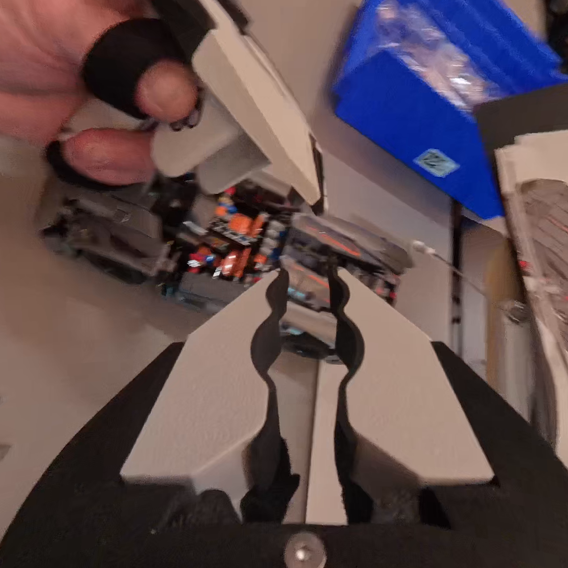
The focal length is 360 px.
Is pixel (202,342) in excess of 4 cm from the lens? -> yes
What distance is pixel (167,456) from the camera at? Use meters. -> approximately 0.066 m
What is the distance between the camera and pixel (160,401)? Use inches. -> approximately 3.1 in
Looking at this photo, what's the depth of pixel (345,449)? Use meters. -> approximately 0.075 m
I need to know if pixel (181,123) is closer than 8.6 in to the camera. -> yes
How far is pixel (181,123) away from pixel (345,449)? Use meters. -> approximately 0.138 m
